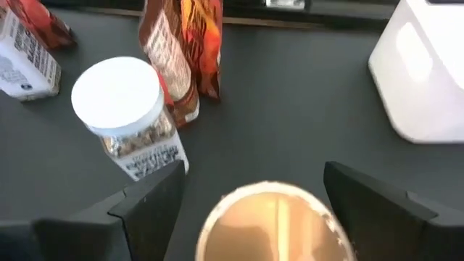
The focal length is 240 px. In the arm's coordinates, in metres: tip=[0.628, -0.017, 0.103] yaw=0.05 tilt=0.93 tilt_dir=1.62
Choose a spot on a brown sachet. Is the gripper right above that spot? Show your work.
Brown sachet: at (160, 32)
Going straight down, the gripper lands at: (245, 220)
Error right in the image ≈ -0.058 m
Error up in the image ≈ 0.095 m
Image right, in the arm's axes = (cos(yaw), sin(yaw)) = (cos(0.05), sin(0.05)) = (0.999, 0.050)
Image up, in the arm's axes = (-sin(yaw), cos(yaw)) = (-0.050, 0.999)
Move = error right * image right + error up * image up = -0.058 * (0.999, 0.050) + 0.095 * (-0.050, 0.999) = (-0.063, 0.092) m
Target = tip + move = (0.628, -0.017) + (-0.063, 0.092) = (0.565, 0.075) m
Length of the move = sqrt((-0.063)^2 + 0.092^2) = 0.112 m
Lined up (within 0.02 m)? 0.112 >= 0.02, so no
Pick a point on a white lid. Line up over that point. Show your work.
White lid: at (117, 95)
Going straight down, the gripper lands at: (245, 220)
Error right in the image ≈ -0.071 m
Error up in the image ≈ 0.039 m
Image right, in the arm's axes = (cos(yaw), sin(yaw)) = (cos(0.05), sin(0.05)) = (0.999, 0.050)
Image up, in the arm's axes = (-sin(yaw), cos(yaw)) = (-0.050, 0.999)
Move = error right * image right + error up * image up = -0.071 * (0.999, 0.050) + 0.039 * (-0.050, 0.999) = (-0.073, 0.035) m
Target = tip + move = (0.628, -0.017) + (-0.073, 0.035) = (0.555, 0.018) m
Length of the move = sqrt((-0.073)^2 + 0.035^2) = 0.081 m
Lined up before moving (within 0.02 m)? 0.081 >= 0.02, so no
